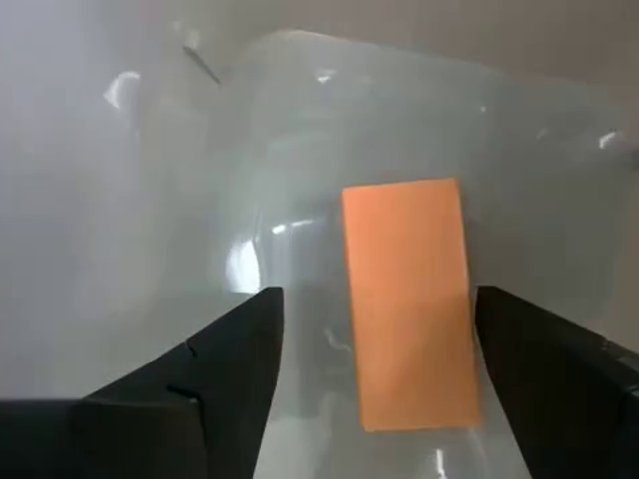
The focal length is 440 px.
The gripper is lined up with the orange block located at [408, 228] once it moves 3 millimeters right and 23 millimeters up.
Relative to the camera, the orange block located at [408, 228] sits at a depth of 100 millimeters.
